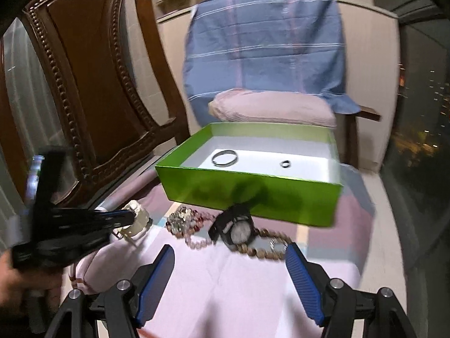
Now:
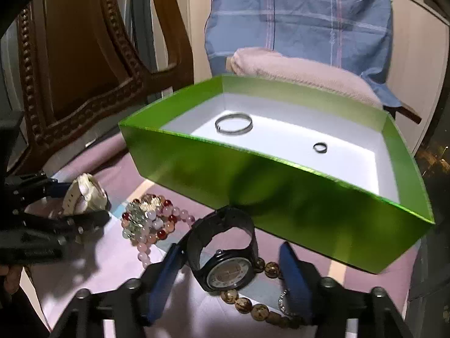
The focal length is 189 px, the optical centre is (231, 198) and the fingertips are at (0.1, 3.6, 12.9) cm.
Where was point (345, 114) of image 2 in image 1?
[300, 136]
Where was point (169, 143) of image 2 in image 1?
[187, 175]
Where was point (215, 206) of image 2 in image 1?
[225, 207]
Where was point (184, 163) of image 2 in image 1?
[200, 186]
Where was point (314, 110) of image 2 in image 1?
[278, 138]
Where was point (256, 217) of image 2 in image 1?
[250, 208]
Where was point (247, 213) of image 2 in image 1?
[245, 206]
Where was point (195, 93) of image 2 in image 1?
[196, 140]
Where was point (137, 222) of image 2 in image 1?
[179, 224]
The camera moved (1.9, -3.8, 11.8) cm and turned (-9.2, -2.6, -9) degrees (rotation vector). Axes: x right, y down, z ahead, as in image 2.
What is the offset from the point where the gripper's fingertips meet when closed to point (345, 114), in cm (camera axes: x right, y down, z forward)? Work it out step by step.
Match in image 1: (300, 136)
Lens distortion: too large to triangulate
Estimated depth ≈ 21.3 cm
Right of the camera ≈ 16.2 cm
Down from the camera ≈ -12.0 cm
Offset = (right, down, depth) - fingertips = (16.2, -12.0, 21.3) - (0.1, 3.6, 12.9) = (16.1, -15.6, 8.4) cm
Between the fingers? no
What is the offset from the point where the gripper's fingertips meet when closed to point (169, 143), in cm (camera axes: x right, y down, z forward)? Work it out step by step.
Match in image 1: (187, 175)
Lens distortion: too large to triangulate
Estimated depth ≈ 13.5 cm
Right of the camera ≈ -4.8 cm
Down from the camera ≈ -4.2 cm
Offset = (right, down, depth) - fingertips = (-4.8, -4.2, 13.5) - (0.1, 3.6, 12.9) = (-4.9, -7.8, 0.6) cm
Between the fingers? no
